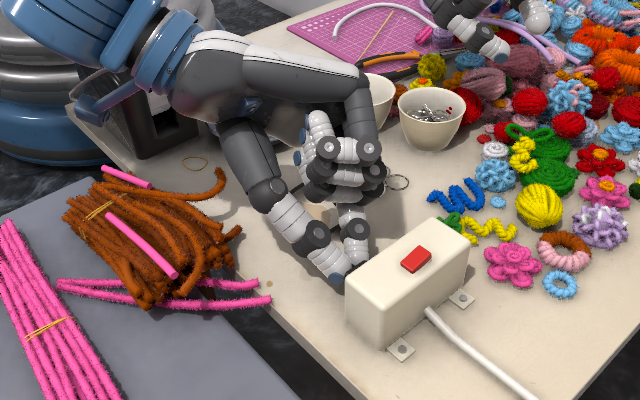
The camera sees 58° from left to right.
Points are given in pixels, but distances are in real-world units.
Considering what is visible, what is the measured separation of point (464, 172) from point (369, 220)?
0.123 metres

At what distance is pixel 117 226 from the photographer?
501 millimetres

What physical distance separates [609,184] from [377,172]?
25.3 cm

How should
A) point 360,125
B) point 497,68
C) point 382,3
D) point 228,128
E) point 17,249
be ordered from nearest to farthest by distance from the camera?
1. point 360,125
2. point 228,128
3. point 17,249
4. point 497,68
5. point 382,3

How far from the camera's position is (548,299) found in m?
0.472

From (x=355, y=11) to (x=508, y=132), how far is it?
1.230 ft

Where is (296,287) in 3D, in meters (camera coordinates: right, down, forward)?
(-0.020, 0.074, 0.489)

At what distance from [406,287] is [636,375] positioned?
0.635 meters

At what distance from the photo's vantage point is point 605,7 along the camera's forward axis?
771mm

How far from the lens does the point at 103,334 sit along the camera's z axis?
474 millimetres

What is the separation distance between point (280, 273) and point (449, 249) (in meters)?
0.147

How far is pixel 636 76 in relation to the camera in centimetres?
66.4

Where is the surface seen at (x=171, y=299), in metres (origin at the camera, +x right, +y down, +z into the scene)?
(-0.123, 0.083, 0.482)

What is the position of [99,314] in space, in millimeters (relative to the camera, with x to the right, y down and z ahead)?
(-186, 96, 489)

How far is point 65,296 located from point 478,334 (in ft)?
1.145

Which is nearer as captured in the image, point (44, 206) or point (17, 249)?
point (17, 249)

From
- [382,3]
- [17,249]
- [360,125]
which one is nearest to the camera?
[360,125]

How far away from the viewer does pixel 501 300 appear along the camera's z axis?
0.473 meters

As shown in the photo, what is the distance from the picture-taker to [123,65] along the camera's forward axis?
1.351 ft

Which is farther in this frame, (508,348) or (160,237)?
(160,237)

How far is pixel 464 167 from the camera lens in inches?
23.79

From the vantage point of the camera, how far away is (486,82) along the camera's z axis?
64.4cm

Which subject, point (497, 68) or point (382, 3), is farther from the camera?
point (382, 3)
